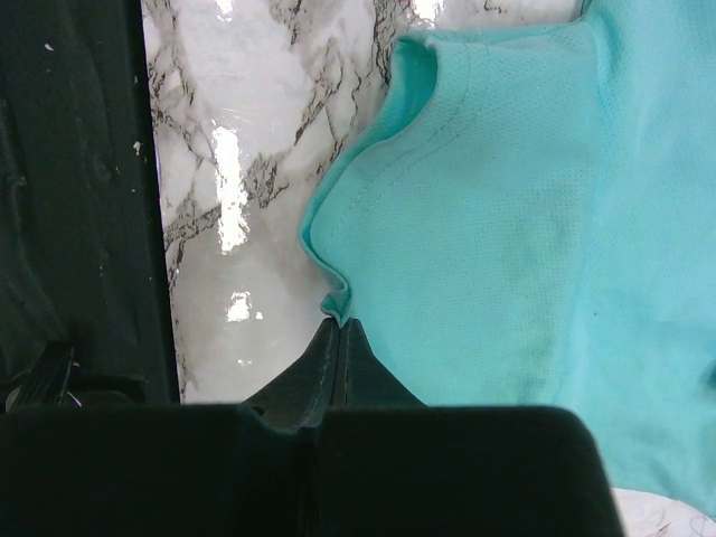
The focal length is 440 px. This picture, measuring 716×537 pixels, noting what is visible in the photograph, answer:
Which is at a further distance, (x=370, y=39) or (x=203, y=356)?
(x=203, y=356)

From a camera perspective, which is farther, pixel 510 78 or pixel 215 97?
pixel 215 97

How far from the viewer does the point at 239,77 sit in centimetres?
14.1

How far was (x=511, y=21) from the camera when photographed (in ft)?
0.46

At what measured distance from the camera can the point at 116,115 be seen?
0.14 metres

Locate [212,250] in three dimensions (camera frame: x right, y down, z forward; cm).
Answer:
(-5.5, -0.8, 16.3)

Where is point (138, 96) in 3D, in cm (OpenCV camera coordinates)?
(-7.2, -5.7, 14.1)

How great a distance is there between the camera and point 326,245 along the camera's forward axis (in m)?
0.16

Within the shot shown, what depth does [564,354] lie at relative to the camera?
186 millimetres

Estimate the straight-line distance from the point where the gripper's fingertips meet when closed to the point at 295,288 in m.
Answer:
0.03

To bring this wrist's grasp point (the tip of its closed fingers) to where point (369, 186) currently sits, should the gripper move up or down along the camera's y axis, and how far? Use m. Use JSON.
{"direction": "up", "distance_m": 0.049}

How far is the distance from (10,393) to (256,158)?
142 mm

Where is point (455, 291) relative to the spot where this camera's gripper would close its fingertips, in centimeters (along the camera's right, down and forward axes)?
(4.3, -1.2, 2.4)

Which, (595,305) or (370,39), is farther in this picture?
(595,305)

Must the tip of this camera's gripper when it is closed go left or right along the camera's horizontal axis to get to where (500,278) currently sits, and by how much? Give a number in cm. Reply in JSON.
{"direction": "right", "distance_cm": 6.0}

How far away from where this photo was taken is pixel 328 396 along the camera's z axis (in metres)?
0.08

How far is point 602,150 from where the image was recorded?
0.15m

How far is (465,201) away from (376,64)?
56 mm

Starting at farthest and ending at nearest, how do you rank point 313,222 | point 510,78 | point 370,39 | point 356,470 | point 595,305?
point 595,305
point 313,222
point 370,39
point 510,78
point 356,470

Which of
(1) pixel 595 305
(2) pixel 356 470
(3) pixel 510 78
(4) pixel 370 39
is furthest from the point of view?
(1) pixel 595 305

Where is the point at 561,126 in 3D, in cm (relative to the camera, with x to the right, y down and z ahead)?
(6.2, -4.4, 13.5)

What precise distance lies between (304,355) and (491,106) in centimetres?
8.5

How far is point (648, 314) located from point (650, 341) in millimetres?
16

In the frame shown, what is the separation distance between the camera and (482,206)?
15.8 cm

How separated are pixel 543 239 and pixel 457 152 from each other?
0.05 meters

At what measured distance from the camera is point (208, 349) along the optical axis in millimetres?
180

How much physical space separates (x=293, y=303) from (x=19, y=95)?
0.372 ft
